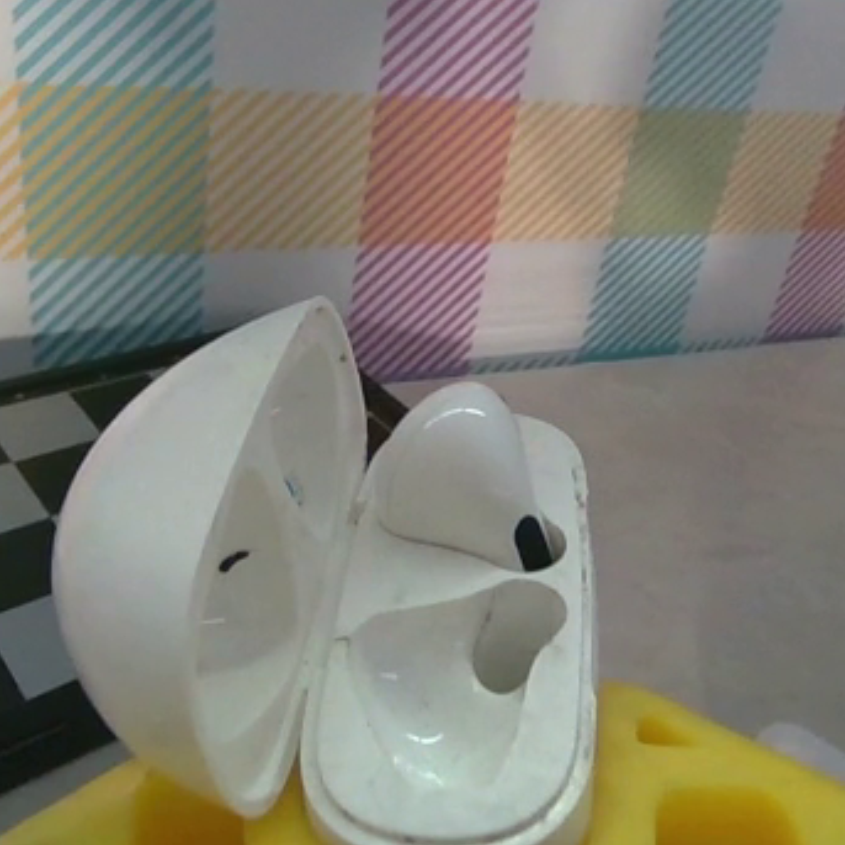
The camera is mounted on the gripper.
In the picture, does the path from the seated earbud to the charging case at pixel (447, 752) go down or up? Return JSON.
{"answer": "down"}
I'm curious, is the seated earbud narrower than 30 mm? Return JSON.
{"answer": true}
